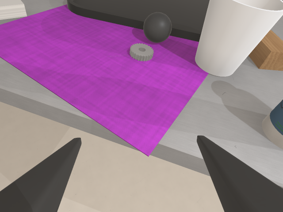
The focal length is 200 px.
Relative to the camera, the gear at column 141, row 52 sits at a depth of 27 cm.
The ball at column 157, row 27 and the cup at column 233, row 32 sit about 10 cm from each other.
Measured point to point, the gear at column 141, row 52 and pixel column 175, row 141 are 14 cm apart.
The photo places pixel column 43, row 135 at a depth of 115 cm.
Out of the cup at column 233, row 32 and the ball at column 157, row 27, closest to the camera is the cup.
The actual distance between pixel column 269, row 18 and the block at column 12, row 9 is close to 33 cm.
